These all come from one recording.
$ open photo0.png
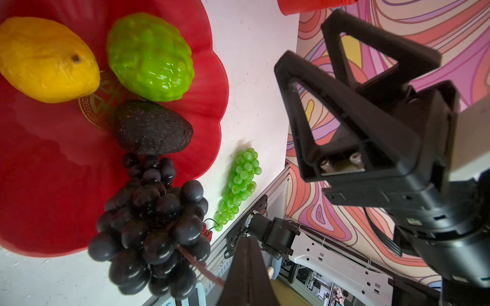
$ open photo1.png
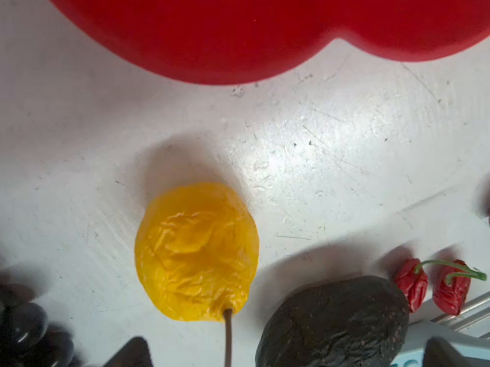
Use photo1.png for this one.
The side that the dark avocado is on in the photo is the right.
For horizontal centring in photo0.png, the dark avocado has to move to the right.
